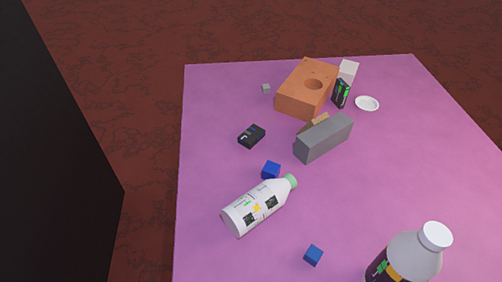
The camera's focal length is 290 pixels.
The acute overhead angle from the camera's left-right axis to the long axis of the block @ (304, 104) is 61 degrees.
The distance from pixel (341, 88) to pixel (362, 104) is 8.7 cm.
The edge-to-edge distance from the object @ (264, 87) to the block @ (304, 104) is 3.7 cm.
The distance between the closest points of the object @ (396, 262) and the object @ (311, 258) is 6.7 cm.
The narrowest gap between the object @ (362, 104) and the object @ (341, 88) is 3.2 cm.
